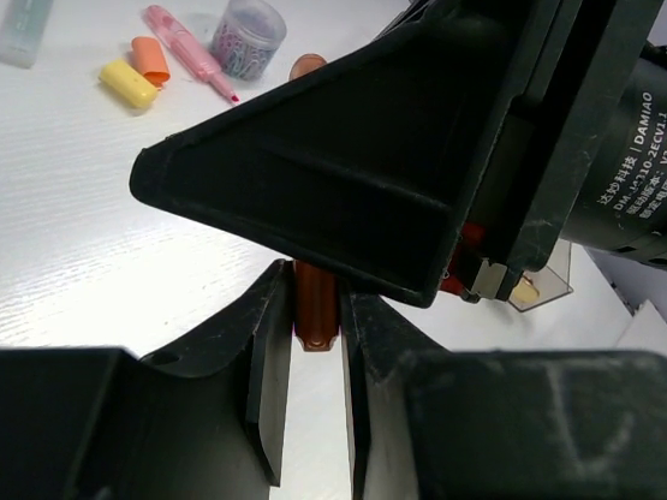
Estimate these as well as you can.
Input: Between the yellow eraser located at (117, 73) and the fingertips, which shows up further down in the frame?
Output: the fingertips
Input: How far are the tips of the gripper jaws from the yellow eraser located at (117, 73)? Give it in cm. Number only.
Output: 29.6
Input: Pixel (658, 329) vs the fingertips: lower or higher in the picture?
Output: lower
